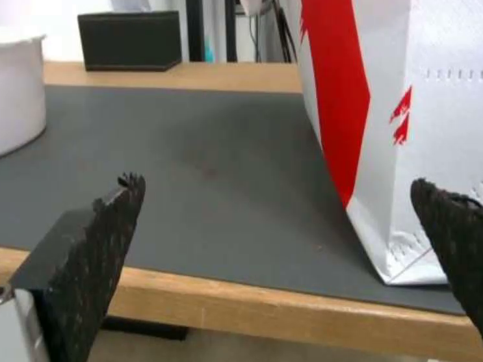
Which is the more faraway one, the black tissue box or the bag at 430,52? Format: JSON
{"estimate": "black tissue box"}
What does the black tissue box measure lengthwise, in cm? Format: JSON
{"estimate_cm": 22.6}
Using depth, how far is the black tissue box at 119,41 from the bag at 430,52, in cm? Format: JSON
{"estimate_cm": 70.3}
